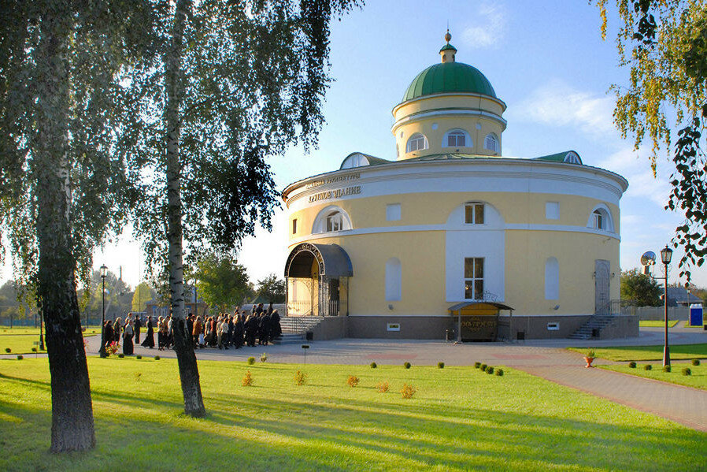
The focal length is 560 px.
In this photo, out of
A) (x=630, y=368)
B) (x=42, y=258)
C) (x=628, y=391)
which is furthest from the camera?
(x=630, y=368)

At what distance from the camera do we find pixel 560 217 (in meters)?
29.5

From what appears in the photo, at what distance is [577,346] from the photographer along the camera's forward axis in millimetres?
24547

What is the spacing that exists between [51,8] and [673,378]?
50.9 ft

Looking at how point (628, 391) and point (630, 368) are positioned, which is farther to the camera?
point (630, 368)

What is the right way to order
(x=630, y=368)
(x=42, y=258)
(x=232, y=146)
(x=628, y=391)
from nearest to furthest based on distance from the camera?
(x=42, y=258)
(x=232, y=146)
(x=628, y=391)
(x=630, y=368)

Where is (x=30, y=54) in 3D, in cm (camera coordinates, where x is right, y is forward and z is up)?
(-392, 682, 220)

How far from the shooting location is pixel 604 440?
26.2 feet

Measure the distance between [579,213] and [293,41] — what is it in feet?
80.3

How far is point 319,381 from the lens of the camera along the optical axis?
1366 centimetres

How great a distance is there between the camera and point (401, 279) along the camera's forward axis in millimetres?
29844

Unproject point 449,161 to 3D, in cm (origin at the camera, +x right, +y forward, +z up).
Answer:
(491, 2886, 384)

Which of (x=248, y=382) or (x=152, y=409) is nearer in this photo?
(x=152, y=409)

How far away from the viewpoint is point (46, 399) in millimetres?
11430

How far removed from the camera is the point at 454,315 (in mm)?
28531

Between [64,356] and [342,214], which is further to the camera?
[342,214]

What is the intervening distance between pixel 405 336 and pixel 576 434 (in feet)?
69.7

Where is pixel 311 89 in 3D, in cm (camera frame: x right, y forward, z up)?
(-74, 982, 256)

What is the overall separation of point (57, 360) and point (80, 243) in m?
1.56

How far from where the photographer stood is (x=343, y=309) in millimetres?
31469

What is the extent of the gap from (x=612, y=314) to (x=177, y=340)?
91.6 ft

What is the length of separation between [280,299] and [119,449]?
5718cm

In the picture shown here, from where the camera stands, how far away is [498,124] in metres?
36.3
